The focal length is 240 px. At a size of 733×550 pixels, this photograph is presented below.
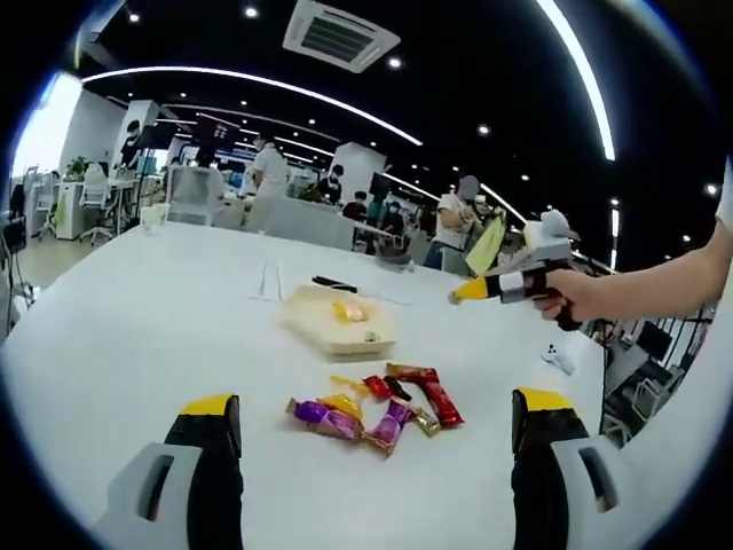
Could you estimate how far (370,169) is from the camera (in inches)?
206.38

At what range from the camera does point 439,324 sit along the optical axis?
61.6 centimetres

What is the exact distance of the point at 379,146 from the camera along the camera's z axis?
204.27 inches

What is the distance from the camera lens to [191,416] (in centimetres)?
6.6

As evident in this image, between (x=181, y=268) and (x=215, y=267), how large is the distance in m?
0.092

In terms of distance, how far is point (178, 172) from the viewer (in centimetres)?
133.4

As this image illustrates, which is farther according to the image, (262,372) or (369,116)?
(369,116)

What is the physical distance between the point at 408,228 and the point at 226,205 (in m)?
3.937

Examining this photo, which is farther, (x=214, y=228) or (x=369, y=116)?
(x=369, y=116)

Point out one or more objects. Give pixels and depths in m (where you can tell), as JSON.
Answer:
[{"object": "pale hexagonal tray", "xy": [338, 322], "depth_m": 0.447}, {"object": "white table", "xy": [138, 309]}]

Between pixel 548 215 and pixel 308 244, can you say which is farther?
pixel 308 244

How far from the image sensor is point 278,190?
2.166m

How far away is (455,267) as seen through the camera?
166.1 centimetres

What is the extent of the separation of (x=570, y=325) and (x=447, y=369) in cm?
23.3

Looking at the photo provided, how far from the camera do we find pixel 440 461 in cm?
20.7

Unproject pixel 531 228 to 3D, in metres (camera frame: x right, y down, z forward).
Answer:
(0.232, -0.078, 0.288)

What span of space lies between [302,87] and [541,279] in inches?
162.08

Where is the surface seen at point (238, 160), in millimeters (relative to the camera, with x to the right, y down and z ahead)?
(-3310, -3034, 4838)
